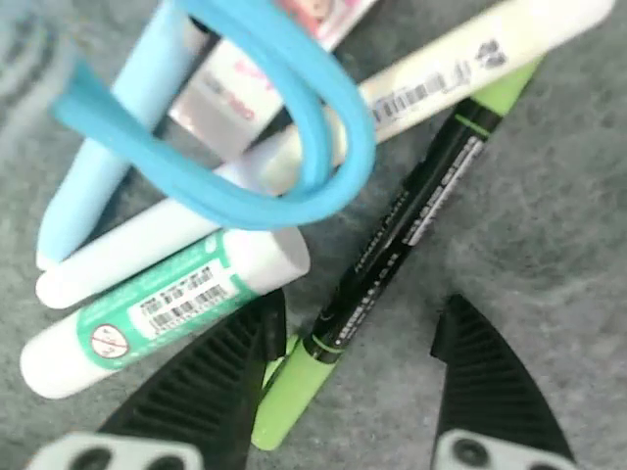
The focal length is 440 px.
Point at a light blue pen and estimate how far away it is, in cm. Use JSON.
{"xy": [162, 59], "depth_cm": 9.3}
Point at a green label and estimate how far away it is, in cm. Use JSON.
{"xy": [192, 288], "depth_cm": 10.9}
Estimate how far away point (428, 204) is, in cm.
10.6
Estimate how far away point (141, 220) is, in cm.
11.0
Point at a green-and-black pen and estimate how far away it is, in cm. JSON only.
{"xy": [475, 117], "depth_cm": 9.8}
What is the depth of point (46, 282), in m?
0.118
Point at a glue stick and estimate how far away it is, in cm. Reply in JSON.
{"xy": [233, 266], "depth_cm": 10.5}
